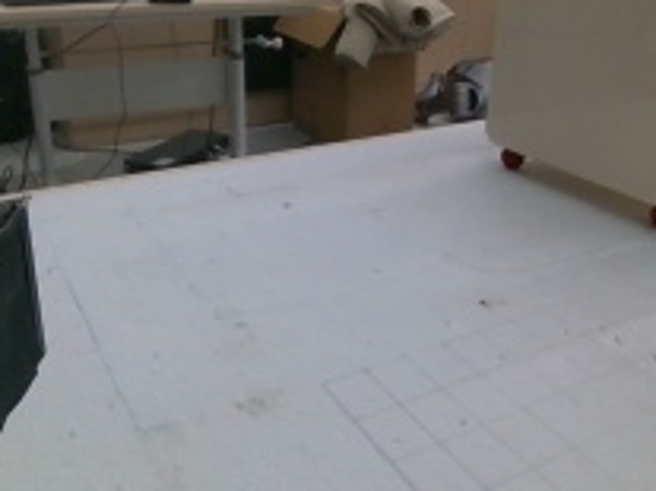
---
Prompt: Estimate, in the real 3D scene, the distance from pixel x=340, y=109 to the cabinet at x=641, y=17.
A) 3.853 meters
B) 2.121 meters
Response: B)

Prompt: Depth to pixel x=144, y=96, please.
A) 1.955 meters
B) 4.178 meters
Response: A)

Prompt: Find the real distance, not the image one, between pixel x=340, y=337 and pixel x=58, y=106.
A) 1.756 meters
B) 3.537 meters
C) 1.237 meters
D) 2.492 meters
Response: A)

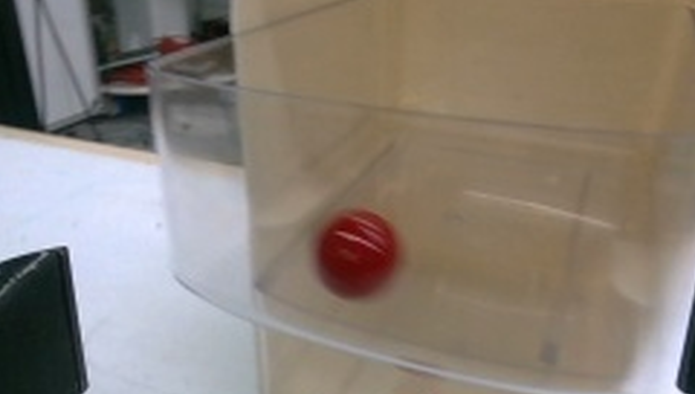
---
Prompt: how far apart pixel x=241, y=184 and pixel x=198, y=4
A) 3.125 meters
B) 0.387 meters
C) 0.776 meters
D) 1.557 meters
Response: A)

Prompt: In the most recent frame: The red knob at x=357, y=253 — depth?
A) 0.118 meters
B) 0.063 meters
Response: A)

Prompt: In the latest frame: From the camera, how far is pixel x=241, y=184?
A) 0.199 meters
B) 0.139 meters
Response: B)

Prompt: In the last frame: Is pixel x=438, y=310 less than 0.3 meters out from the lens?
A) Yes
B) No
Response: A)

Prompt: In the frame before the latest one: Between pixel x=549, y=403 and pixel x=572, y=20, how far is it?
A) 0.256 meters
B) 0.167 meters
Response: A)

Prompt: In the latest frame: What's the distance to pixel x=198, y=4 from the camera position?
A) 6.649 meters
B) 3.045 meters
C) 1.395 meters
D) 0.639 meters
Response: B)

